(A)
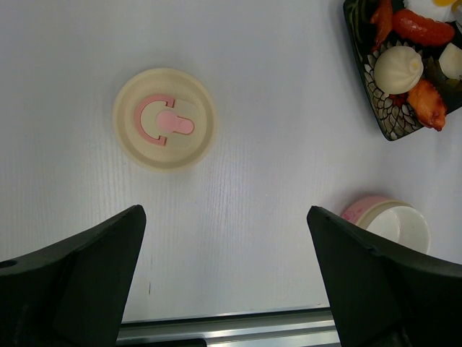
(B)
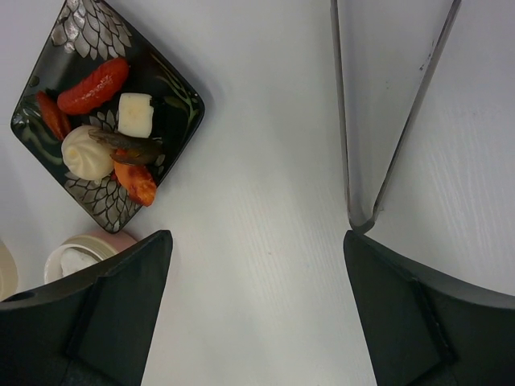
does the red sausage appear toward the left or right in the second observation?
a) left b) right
a
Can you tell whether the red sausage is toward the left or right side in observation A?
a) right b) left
a
